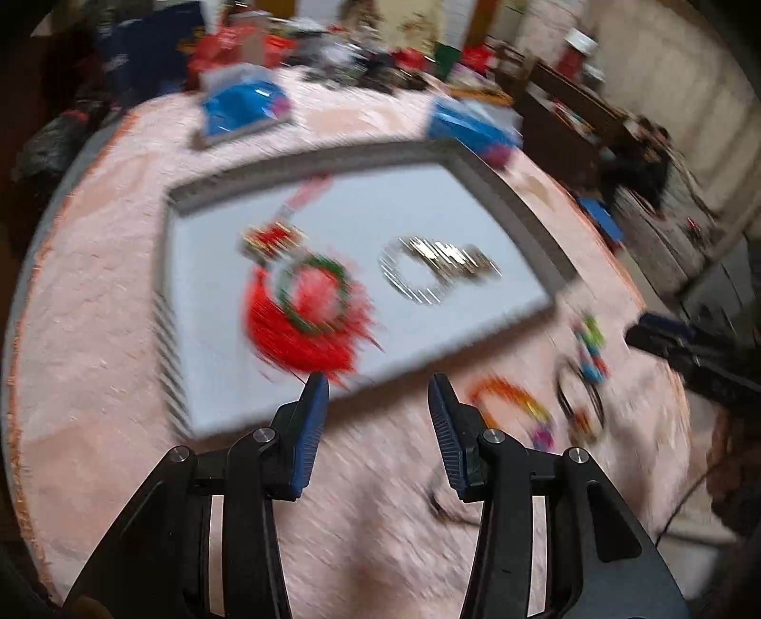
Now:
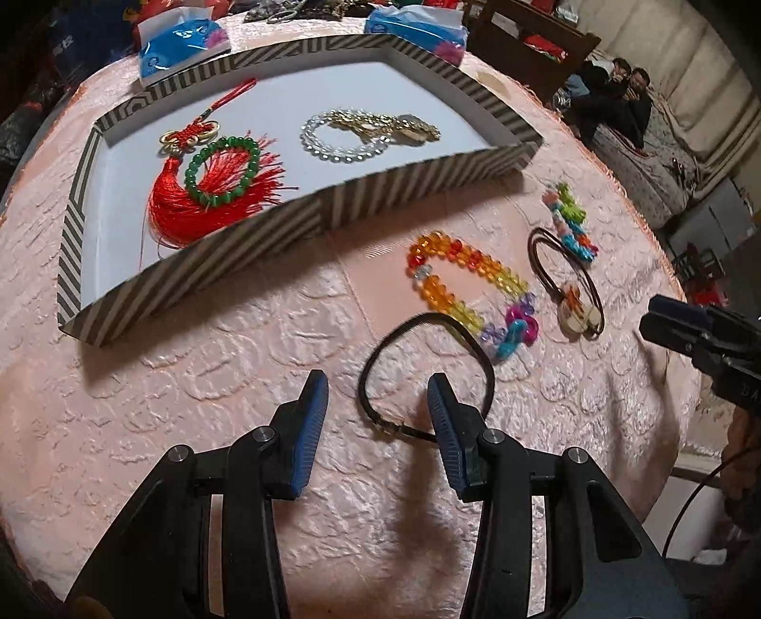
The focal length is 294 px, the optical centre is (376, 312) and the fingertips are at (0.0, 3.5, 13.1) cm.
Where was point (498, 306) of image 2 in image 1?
[527, 429]
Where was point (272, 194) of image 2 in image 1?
[366, 331]
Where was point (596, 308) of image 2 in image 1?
[599, 422]
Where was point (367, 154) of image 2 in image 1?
[442, 295]
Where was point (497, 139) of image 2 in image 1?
[548, 279]
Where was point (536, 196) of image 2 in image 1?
[566, 323]
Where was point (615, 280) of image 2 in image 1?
[619, 392]
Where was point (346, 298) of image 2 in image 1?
[424, 427]
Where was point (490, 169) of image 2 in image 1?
[537, 311]
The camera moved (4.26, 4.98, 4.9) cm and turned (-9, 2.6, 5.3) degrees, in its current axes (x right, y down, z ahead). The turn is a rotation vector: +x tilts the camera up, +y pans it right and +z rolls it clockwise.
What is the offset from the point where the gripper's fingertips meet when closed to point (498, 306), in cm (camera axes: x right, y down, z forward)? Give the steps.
Match in image 1: (527, 429)
Lens distortion: too large to triangulate
Estimated depth ≈ 15.3 cm
Right of the camera ≈ 6.8 cm
Down from the camera ≈ -0.3 cm
Offset = (right, down, depth) - fingertips = (6.8, -0.3, 15.3) - (0.0, 3.5, 13.1) = (6.8, -3.8, 2.2) cm
Between the fingers? no
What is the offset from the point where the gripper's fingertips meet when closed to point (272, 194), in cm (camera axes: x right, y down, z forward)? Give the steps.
Match in image 1: (366, 331)
Lens distortion: too large to triangulate
Estimated depth ≈ 15.5 cm
Right of the camera ≈ -6.1 cm
Down from the camera ≈ -6.9 cm
Offset = (right, down, depth) - fingertips = (-6.1, -6.9, 15.5) - (0.0, 3.5, 13.1) = (-6.1, -10.4, 2.4) cm
Between the fingers? no
